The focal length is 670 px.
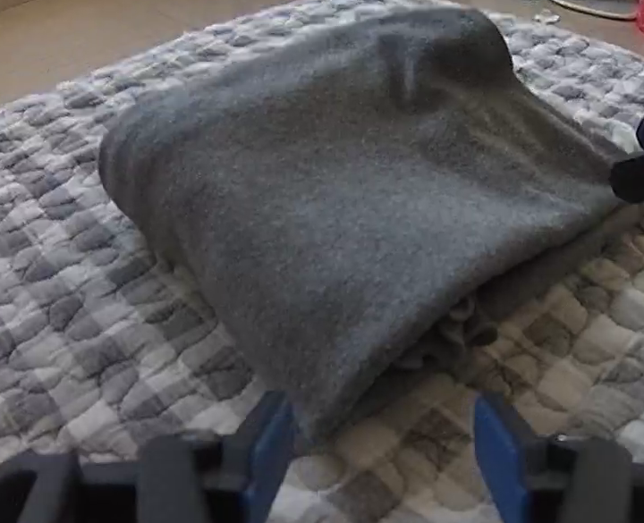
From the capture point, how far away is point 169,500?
0.260ft

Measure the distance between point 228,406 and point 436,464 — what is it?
0.066 m

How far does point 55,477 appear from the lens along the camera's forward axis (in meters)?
0.082

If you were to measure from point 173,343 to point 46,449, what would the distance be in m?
0.058

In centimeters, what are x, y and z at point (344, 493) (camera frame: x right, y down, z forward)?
(0.6, 6.5, 18.1)

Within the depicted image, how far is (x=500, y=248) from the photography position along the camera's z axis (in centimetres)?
21.5

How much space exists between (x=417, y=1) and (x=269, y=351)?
1.328ft

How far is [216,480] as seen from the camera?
9.2 cm

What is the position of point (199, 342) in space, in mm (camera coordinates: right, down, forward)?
(-43, 28, 228)

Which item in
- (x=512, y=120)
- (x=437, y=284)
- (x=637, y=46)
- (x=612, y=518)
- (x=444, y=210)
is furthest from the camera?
(x=637, y=46)

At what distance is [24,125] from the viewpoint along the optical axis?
0.377 metres

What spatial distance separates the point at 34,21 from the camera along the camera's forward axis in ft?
6.000

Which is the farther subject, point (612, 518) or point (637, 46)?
point (637, 46)

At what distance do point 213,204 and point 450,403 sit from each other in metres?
0.106

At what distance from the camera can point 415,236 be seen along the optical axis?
220mm

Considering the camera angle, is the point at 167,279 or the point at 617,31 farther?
the point at 617,31

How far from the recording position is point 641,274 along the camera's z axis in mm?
243

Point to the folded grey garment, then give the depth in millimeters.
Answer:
(354, 191), 238 millimeters
